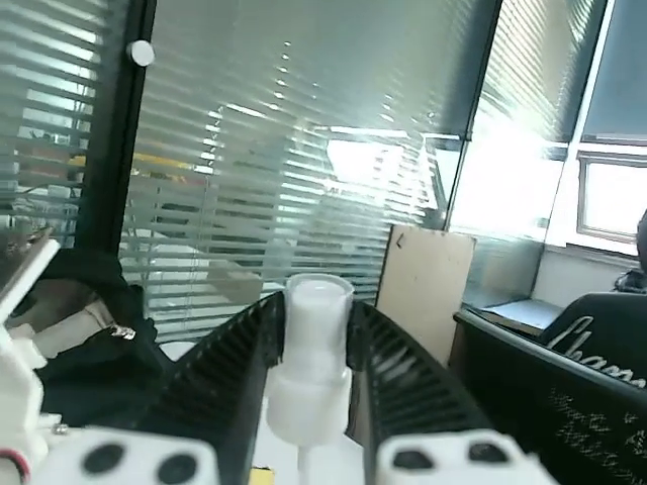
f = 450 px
Measured from the camera, the point at [130, 455] is 7.1 centimetres away.
The Euclidean distance from the point at [252, 67] to the point at [604, 438] measures 80.8 centimetres.
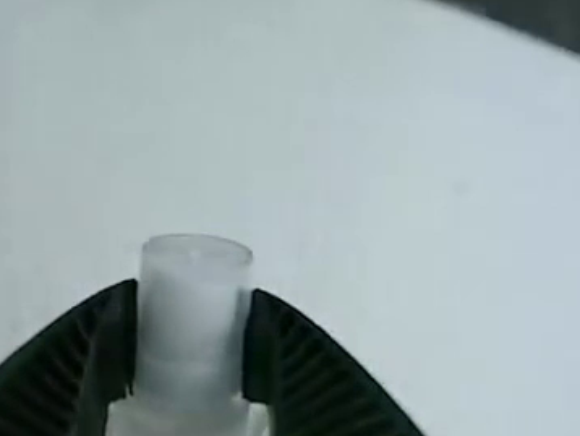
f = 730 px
Measured from the camera, the point at [31, 294] is 30.8 centimetres away.
The Euclidean distance from the point at [179, 7] to the point at [357, 0] measures 10.3 centimetres.
